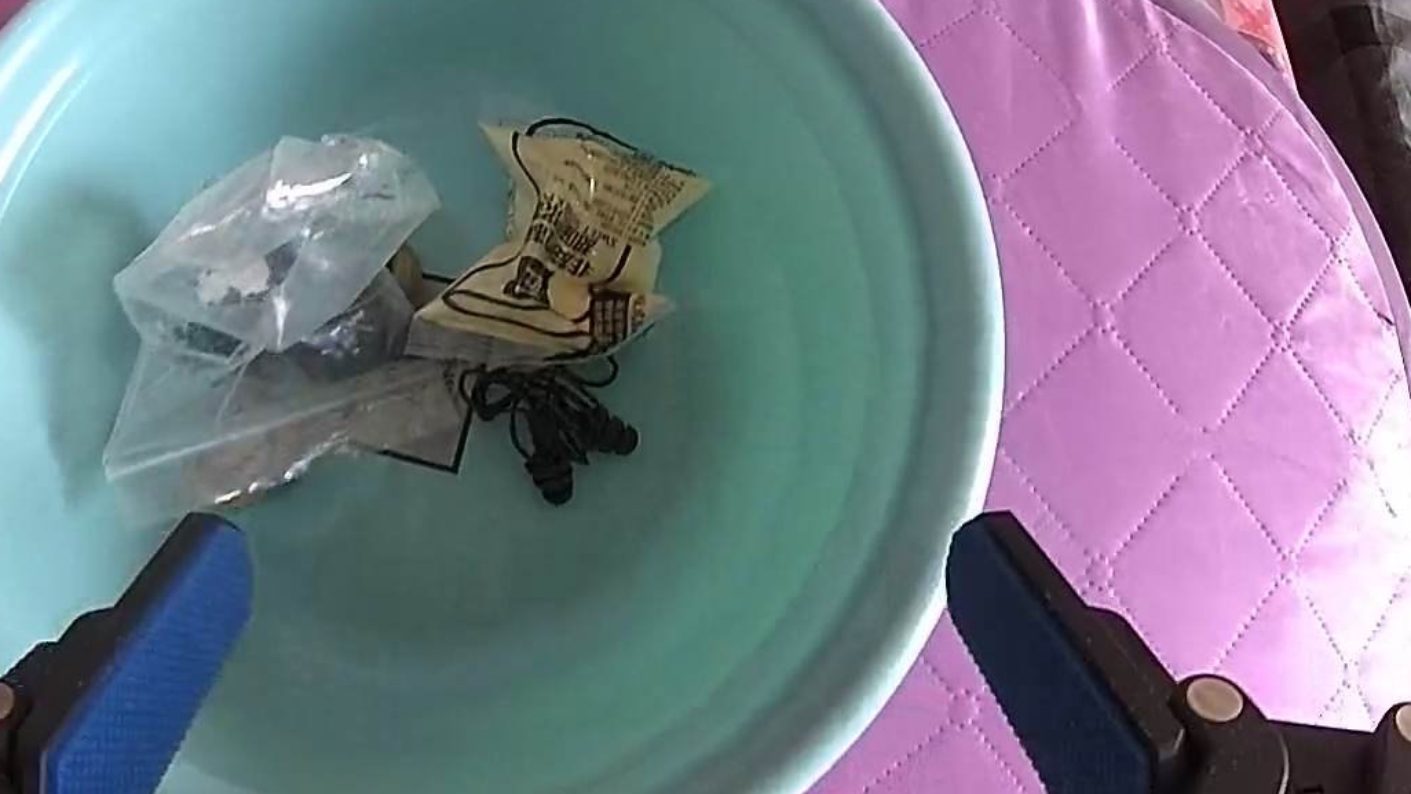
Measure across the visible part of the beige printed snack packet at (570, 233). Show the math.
True span ≈ 6.7 cm
Edge pixels: (524, 359), (606, 136)
Span in pixels = √((606 - 524)² + (359 - 136)²) = 238 px
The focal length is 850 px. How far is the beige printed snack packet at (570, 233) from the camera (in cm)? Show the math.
Depth = focal length × true span / span in pixels = 850 × 6.7 / 238 = 23.9 cm
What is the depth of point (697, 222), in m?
0.249
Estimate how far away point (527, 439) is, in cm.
24.2
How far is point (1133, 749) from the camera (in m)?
0.060
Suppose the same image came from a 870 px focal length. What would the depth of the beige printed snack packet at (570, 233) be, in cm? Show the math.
Depth = focal length × true span / span in pixels = 870 × 6.7 / 238 = 24.5 cm
